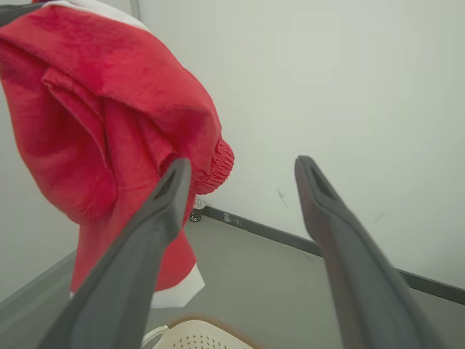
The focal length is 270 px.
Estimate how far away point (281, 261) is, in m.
0.823
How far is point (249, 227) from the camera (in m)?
0.911
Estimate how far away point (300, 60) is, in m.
0.610
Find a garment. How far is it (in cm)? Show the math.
Location: (100, 97)
Endpoints: (33, 176), (215, 108)
Apparent size = sqrt((215 - 33)^2 + (176 - 108)^2) = 194 px
Real size ≈ 10.4 cm
Distance = focal length * real size / apparent size = 270 * 10.4 / 194 = 14.5 cm
